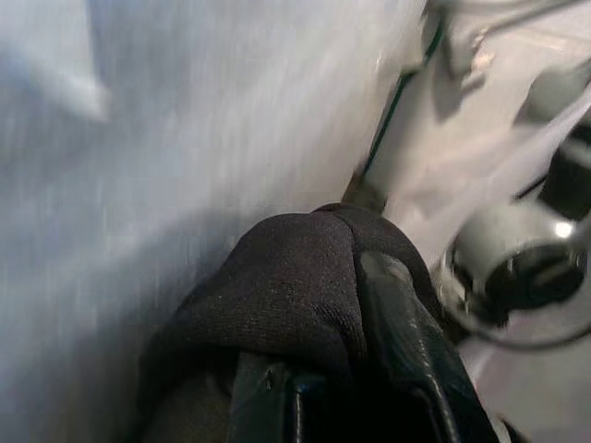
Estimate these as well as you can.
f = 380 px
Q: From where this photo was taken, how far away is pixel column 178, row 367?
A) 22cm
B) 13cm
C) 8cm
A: C
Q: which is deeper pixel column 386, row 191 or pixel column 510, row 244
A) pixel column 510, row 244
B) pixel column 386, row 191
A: B
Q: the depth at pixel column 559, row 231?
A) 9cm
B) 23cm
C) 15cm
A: B
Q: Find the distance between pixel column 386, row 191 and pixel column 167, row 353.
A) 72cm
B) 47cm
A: B
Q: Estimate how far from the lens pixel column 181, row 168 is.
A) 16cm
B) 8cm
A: A
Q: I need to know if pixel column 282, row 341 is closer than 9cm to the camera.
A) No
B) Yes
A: B
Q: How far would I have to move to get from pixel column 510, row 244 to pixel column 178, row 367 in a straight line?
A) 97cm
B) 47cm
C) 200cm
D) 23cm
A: D
